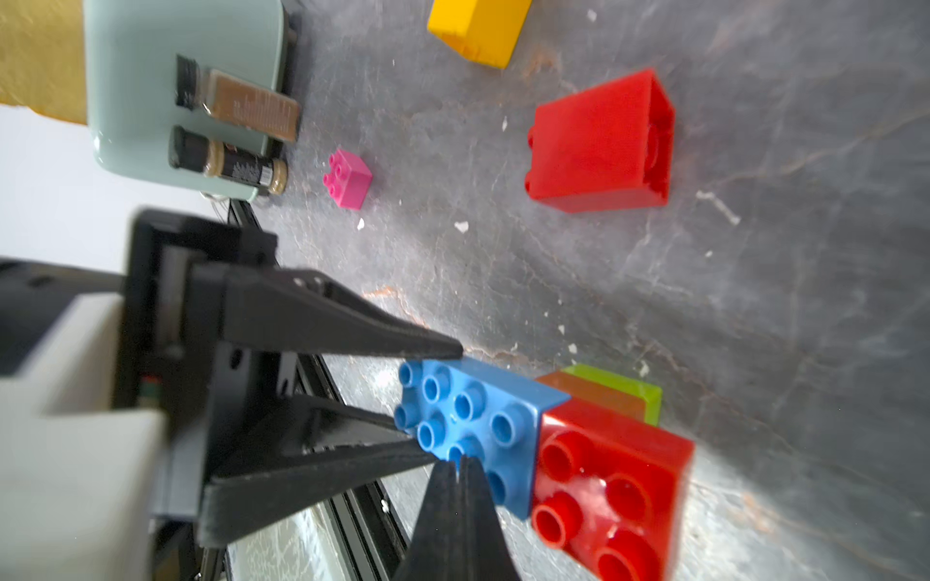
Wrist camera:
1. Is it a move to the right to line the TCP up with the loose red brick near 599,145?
Yes
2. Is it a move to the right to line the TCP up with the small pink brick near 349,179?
No
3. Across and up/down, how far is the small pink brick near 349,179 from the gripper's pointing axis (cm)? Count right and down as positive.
[-8.3, -4.7]
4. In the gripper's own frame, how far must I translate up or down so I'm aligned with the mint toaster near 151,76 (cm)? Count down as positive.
-11.9
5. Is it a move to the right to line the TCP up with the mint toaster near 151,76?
No
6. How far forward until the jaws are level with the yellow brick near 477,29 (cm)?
11.9
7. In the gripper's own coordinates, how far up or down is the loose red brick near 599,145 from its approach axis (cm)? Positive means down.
-8.0
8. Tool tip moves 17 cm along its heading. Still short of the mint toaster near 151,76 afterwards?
Yes
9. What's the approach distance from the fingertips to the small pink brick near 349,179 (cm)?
19.3
